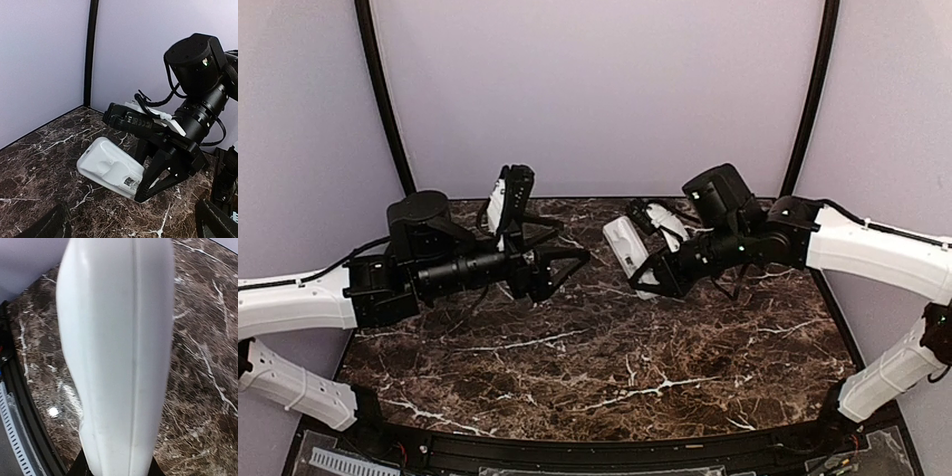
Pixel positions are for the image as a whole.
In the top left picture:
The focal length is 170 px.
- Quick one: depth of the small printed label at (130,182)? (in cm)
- 19.8 centimetres
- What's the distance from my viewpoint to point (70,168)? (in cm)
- 51.8 centimetres
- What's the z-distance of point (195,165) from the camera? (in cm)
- 18.5 centimetres
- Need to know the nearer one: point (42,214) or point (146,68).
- point (42,214)
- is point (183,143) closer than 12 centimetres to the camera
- no
